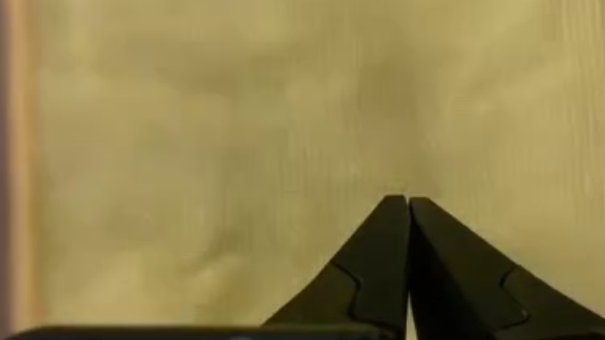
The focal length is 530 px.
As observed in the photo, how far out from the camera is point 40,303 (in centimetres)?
14.4

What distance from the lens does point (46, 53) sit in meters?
0.144

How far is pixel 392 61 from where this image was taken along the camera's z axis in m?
0.137

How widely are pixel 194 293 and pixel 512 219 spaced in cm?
8.5

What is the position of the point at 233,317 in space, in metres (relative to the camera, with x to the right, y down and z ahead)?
(-0.017, 0.037, 0.142)

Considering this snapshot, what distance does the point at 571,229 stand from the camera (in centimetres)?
13.6

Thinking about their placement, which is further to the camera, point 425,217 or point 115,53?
point 115,53

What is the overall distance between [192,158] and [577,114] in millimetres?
104

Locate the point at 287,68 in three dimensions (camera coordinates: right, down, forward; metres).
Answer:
(-0.004, -0.027, 0.139)

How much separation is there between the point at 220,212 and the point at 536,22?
99 mm

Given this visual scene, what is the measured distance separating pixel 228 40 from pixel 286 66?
17mm

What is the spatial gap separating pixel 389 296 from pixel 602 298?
10.2 centimetres

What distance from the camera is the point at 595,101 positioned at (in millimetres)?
137

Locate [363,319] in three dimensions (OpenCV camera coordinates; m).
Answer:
(0.007, 0.017, 0.060)

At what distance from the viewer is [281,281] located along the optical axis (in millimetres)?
142

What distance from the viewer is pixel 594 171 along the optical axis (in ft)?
0.447

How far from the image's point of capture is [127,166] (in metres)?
0.145

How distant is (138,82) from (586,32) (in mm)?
123

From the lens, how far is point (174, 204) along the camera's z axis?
143 mm

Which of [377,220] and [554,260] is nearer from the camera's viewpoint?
[377,220]

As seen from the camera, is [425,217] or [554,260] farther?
[554,260]
